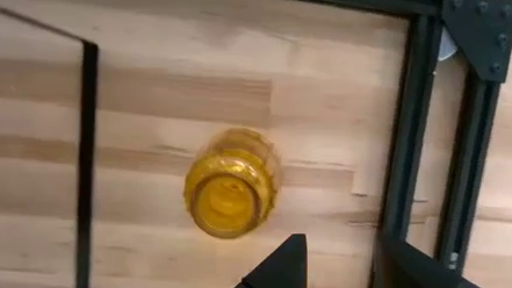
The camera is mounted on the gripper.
1. From the hand camera, give the black metal frame rail seen at x=477, y=15's vertical offset from the gripper centerline.
A. up 75 millimetres
B. down 75 millimetres
A
2. For this image, determine the depth of the black metal frame rail seen at x=477, y=15.
A. 275 millimetres
B. 411 millimetres
A
3. In this image, is the yellow vase less than 160 millimetres from the tips of the fingers?
A. No
B. Yes
B
4. Would you say the black metal frame rail seen at x=477, y=15 is left or right of the gripper?
A. left
B. right
B
